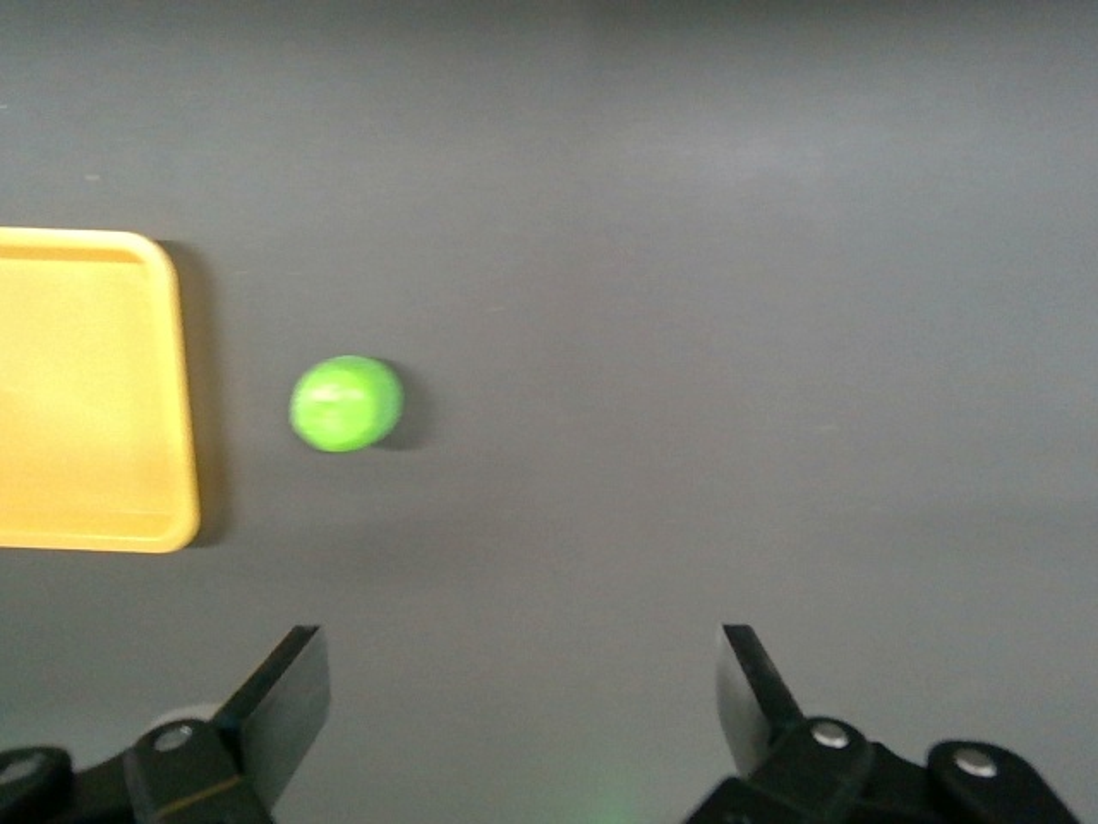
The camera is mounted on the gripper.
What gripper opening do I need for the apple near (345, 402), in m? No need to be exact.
0.09 meters.
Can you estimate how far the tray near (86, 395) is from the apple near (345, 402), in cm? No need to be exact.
25 centimeters.
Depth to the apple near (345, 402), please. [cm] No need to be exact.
49 centimeters.
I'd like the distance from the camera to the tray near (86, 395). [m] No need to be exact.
0.56 meters.
